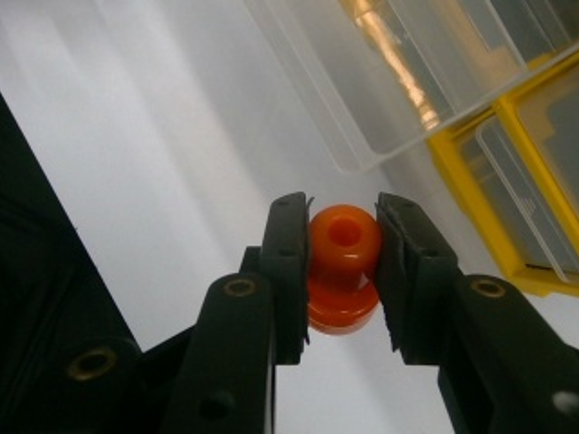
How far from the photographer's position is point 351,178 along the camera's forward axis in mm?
338

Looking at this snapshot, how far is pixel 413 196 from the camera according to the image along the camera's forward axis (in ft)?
1.099

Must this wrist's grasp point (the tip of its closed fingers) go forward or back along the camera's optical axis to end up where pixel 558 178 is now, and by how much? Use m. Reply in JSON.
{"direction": "forward", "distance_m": 0.099}

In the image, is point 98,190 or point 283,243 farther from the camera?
point 98,190

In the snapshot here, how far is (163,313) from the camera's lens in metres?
0.339

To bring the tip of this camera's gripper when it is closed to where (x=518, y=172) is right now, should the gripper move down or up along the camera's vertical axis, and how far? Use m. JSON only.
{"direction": "up", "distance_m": 0.036}

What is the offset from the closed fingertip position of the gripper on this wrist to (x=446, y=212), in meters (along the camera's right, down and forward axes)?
(0.121, -0.012, 0.221)

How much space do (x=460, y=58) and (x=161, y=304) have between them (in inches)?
11.53

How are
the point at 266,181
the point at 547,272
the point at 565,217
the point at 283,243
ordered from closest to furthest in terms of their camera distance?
1. the point at 283,243
2. the point at 565,217
3. the point at 547,272
4. the point at 266,181

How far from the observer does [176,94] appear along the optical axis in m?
0.346

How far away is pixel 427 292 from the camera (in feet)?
0.253

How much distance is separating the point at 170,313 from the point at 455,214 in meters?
0.258

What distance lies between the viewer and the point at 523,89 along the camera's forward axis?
0.693ft

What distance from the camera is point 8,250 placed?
16.78 inches

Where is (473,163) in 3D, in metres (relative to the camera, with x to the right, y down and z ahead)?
(0.141, -0.041, 0.293)

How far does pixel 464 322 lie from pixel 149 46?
36.1 cm

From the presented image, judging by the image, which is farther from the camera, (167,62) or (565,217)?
(167,62)

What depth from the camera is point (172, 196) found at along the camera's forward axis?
0.342 metres

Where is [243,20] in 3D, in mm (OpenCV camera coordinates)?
(-40, -172, 346)

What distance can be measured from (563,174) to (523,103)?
0.044 m

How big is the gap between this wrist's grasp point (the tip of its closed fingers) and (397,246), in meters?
0.027

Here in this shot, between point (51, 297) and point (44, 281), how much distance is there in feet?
0.063

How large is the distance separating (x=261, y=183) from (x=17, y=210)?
28.3cm

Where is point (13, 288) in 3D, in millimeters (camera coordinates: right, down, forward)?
(-287, 75, 422)

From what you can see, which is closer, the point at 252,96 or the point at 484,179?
the point at 484,179

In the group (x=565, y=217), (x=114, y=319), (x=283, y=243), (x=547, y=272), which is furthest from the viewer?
(x=114, y=319)

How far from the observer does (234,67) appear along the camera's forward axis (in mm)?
345
